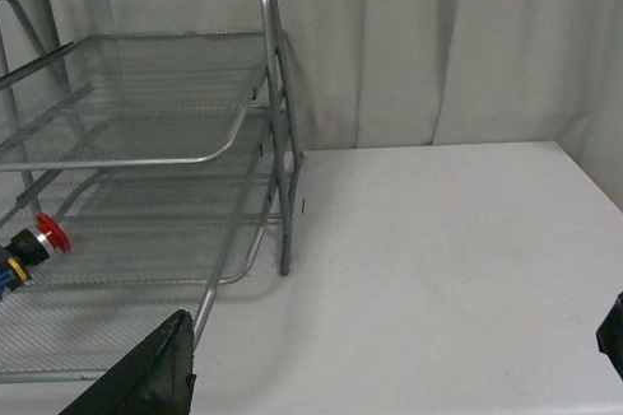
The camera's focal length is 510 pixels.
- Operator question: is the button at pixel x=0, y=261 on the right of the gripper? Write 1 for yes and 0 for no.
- 0
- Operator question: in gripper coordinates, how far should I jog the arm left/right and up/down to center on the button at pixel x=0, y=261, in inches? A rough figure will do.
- Go 10 in left and 6 in down.
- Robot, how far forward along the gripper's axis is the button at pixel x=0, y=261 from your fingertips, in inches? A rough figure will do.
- About 9 in along the axis.
